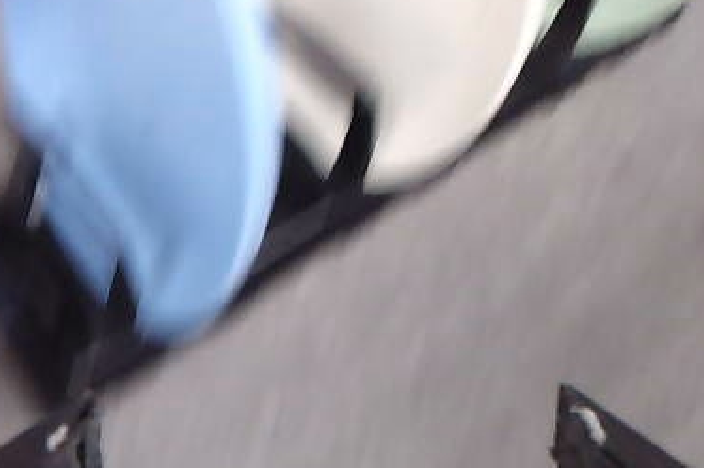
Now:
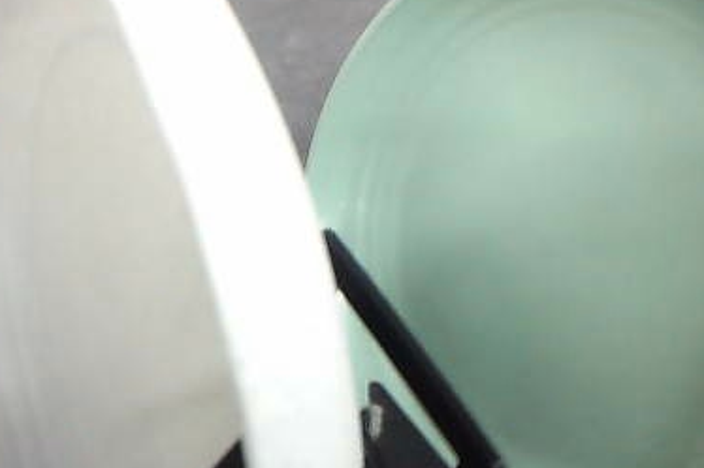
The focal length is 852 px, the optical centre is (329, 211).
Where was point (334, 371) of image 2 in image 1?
moved
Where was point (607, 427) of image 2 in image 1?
out of view
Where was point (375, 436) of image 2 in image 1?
on the gripper
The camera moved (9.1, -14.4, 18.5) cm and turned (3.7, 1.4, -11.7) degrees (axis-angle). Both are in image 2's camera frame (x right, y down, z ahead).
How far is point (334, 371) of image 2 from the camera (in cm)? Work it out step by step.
In image 1: it moved, so can't triangulate
Depth ≈ 8.9 cm
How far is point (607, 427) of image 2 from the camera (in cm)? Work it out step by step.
In image 1: out of view, so can't triangulate
Depth ≈ 27.2 cm
